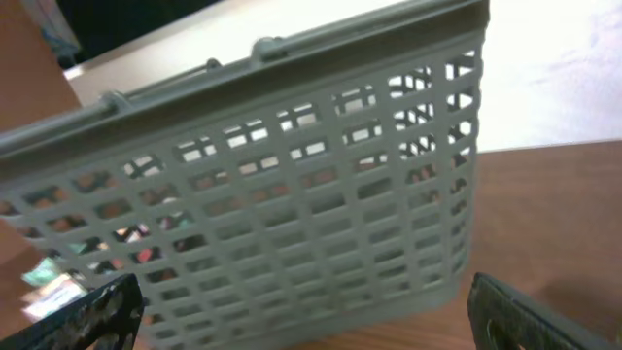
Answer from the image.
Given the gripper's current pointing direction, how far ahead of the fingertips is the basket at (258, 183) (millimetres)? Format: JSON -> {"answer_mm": 120}
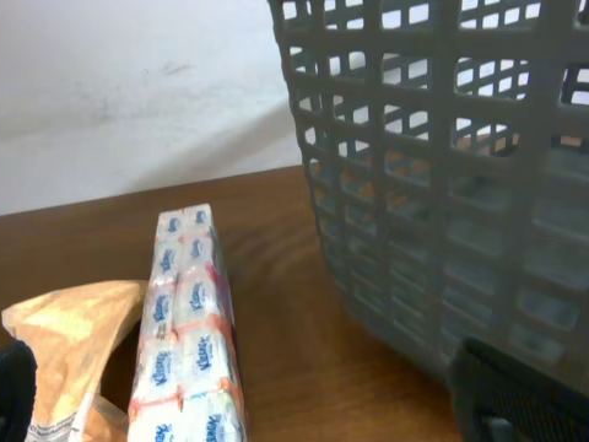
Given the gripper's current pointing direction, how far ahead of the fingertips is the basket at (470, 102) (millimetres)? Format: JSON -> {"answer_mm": 77}
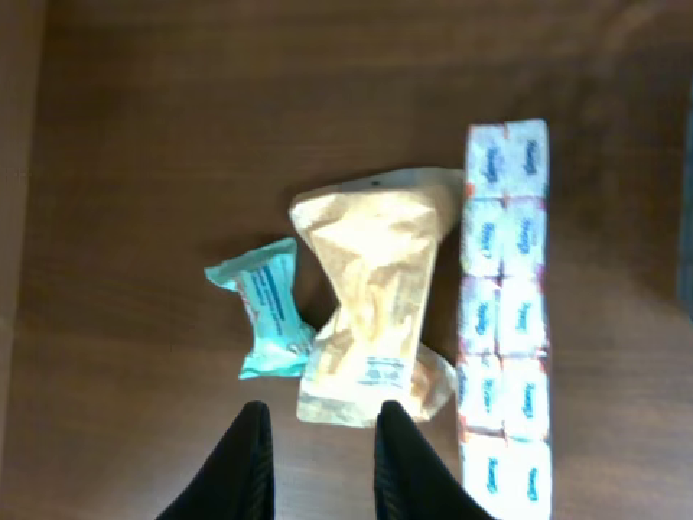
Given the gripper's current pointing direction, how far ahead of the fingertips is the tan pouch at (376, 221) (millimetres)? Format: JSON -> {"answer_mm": 294}
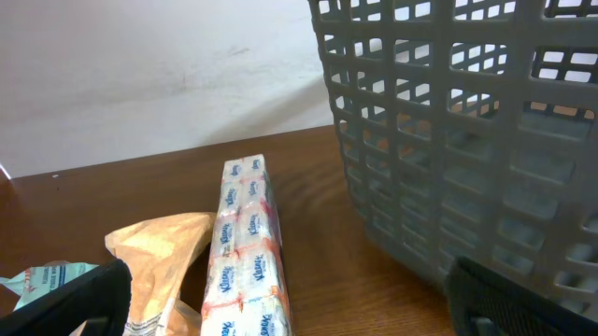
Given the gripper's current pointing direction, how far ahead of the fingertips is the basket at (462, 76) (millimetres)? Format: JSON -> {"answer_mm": 76}
